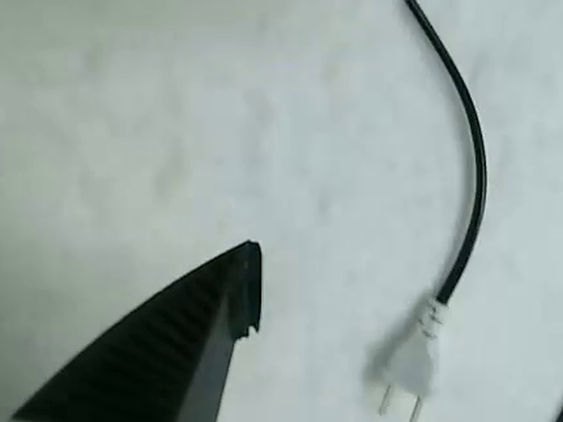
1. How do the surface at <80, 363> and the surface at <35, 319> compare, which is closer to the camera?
the surface at <80, 363>
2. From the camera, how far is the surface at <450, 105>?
approximately 21.8 centimeters
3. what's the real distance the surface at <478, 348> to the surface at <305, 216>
approximately 9.3 centimeters
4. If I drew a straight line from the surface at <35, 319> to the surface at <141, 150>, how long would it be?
approximately 8.5 centimeters
